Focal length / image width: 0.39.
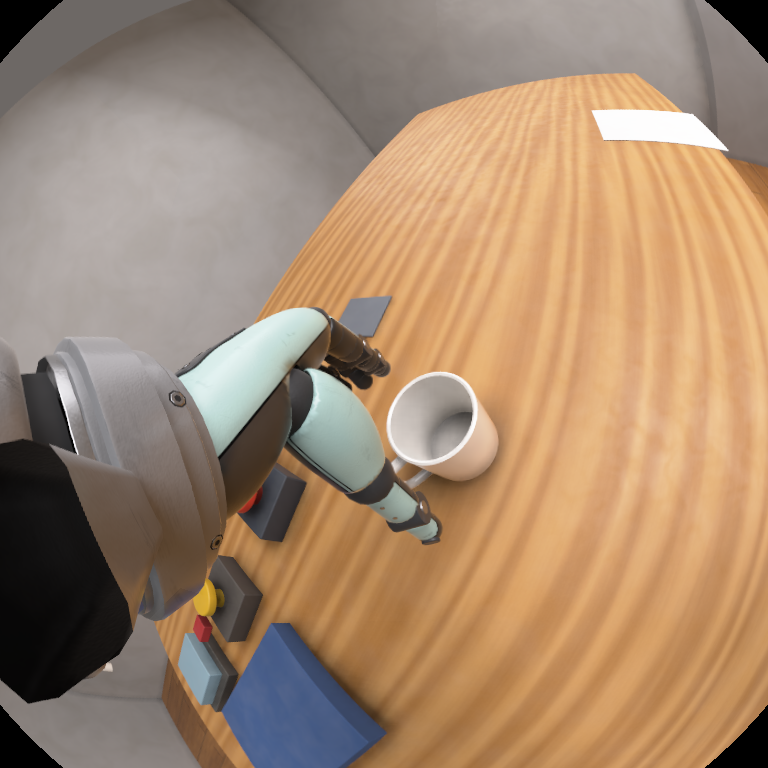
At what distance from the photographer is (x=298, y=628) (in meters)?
0.323

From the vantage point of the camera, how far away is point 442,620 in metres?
0.247

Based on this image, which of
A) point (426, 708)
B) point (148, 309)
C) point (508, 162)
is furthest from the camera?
point (148, 309)

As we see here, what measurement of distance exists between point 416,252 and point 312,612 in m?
0.643

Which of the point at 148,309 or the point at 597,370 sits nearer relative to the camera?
the point at 597,370

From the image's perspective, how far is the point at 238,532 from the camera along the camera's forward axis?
0.480 m

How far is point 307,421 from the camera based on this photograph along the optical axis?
3.42 inches

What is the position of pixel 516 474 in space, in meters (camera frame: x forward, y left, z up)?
(0.285, -0.139, -0.095)

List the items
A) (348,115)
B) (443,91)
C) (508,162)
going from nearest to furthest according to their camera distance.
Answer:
(508,162) → (443,91) → (348,115)

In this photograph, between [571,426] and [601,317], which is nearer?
[571,426]

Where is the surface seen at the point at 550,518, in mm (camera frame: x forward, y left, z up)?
(244, -163, -132)

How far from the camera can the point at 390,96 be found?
1816 millimetres

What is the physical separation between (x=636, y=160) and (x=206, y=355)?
0.778m

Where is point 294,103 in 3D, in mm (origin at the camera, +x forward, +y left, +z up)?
(1747, 785, 2460)

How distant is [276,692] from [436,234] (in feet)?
2.718

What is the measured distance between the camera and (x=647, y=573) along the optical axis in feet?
0.527

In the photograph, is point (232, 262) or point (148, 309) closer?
point (148, 309)

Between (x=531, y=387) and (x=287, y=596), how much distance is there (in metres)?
0.447

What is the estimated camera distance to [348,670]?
25.8 centimetres

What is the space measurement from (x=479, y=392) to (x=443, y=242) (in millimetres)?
330

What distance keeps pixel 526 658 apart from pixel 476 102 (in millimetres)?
1779

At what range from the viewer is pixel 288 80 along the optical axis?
5.292 feet

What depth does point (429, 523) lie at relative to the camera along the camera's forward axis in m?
0.134
